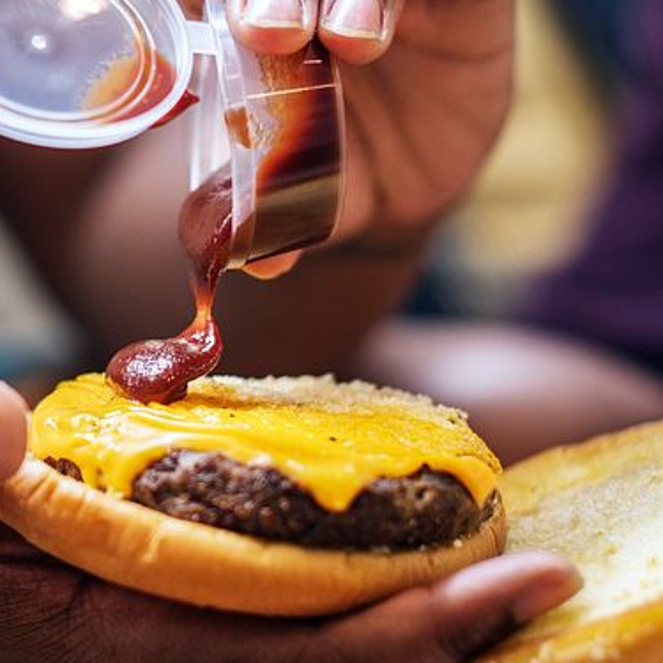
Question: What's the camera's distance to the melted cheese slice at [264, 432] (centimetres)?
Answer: I'd say 40.7 cm.

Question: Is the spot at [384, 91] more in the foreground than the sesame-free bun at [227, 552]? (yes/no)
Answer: No

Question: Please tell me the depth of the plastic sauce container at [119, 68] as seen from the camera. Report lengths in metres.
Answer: That's 0.434 m.

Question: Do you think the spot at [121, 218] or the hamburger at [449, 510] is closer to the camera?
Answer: The nearer one is the hamburger at [449, 510].

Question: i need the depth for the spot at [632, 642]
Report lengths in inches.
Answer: About 14.9 in.

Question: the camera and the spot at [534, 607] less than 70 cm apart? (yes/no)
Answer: Yes

